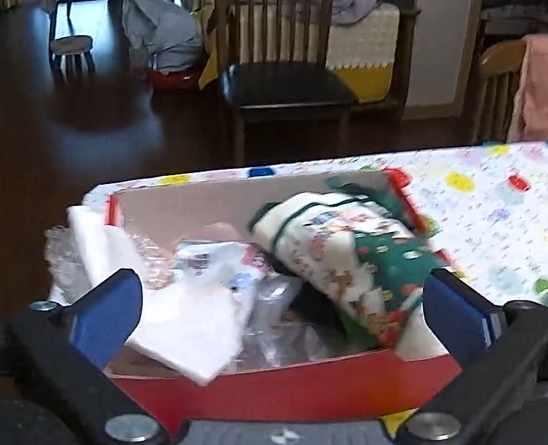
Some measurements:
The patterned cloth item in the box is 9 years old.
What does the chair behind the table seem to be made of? It seems to be made mostly of dark wood.
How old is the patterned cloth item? 9 years old
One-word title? Box
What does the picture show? A gripper is held over an open red-sided box of plastic bags, white material and a patterned cloth item, on a table with a colourful spotted cover.
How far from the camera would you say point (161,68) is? 2.50m
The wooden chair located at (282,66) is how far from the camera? 1.84m
